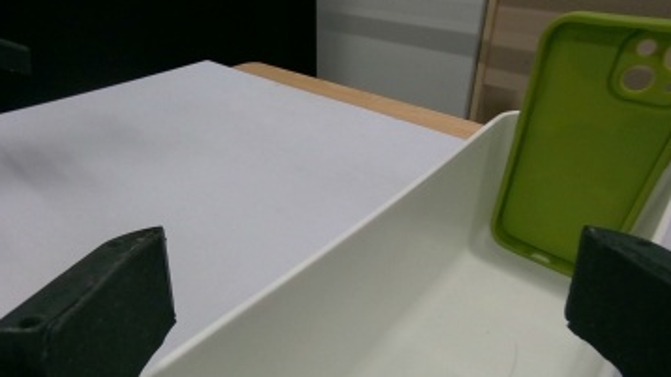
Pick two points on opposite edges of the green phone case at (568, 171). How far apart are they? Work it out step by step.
True size ≈ 15.2 cm
Edge pixels: (525, 256), (649, 18)
Size in the image = √((649 - 525)² + (256 - 18)²) = 268 px
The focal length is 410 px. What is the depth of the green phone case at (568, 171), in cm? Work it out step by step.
Distance from the camera = focal length · true size / size in the image = 410 · 15.2 / 268 = 23.3 cm
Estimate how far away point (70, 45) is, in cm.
100.6
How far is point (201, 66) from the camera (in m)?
0.682
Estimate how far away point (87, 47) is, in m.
1.037
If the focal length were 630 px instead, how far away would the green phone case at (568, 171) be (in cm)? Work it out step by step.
Distance from the camera = focal length · true size / size in the image = 630 · 15.2 / 268 = 35.7 cm
